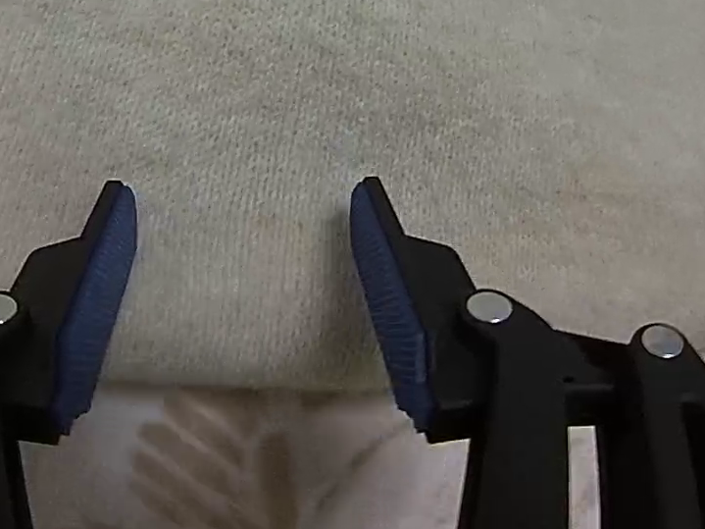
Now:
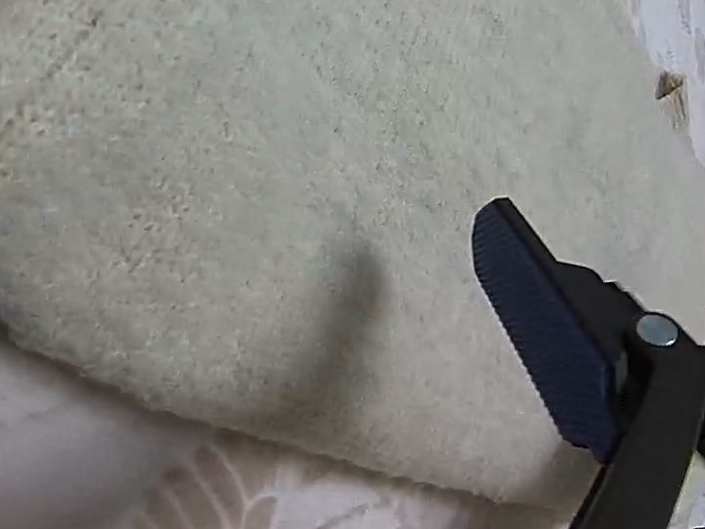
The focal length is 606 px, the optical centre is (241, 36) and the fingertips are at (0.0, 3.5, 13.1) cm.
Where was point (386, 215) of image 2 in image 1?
[214, 138]
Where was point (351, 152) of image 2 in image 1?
[148, 96]
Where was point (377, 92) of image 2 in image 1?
[164, 26]
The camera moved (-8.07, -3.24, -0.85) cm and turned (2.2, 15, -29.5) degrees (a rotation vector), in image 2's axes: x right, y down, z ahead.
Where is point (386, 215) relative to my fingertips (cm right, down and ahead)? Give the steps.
In image 1: (214, 138)
Lens distortion: small
With the camera's turn undone = (214, 138) rotated by (-2.2, -15, 29.5) degrees = (-1, 98)
Disparity in x = -1 - 386 = -387 px
Pixels from centre = -1 - 241 = -242 px
Depth = (focal length * move right - pixels from centre * move ahead) / disparity = (606 * (-8.07) - (-242) * (-0.85)) / (-387) = (-4890.42 - 205.7) / (-387) = -5096.12 / (-387) = 13.2 cm
Right of the camera: about 3.3 cm
Down from the camera: about 4.1 cm
Offset = (right, down, depth) - fingertips = (3.3, 4.1, 13.2) - (0.0, 3.5, 13.1) = (3.3, 0.6, 0.1) cm
Would closing now pinch that exact spot? maybe
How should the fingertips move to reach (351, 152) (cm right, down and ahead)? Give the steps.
In image 1: (148, 96)
Lens distortion: small
With the camera's turn undone = (148, 96) rotated by (-2.2, -15, 29.5) degrees = (-45, 24)
Disparity in x = -45 - 351 = -396 px
Pixels from centre = -45 - 241 = -286 px
Depth = (focal length * move right - pixels from centre * move ahead) / disparity = (606 * (-8.07) - (-286) * (-0.85)) / (-396) = (-4890.42 - 243.1) / (-396) = -5133.52 / (-396) = 13.0 cm
Right of the camera = (x - centre x) * depth / focal length = (351 - 241) * 13.0 / 606 = 2.4 cm
Down from the camera = (y - centre y) * depth / focal length = (152 - 36) * 13.0 / 606 = 2.5 cm
Offset = (right, down, depth) - fingertips = (2.4, 2.5, 13.0) - (0.0, 3.5, 13.1) = (2.4, -1.0, -0.1) cm
Would closing now pinch that exact spot? maybe
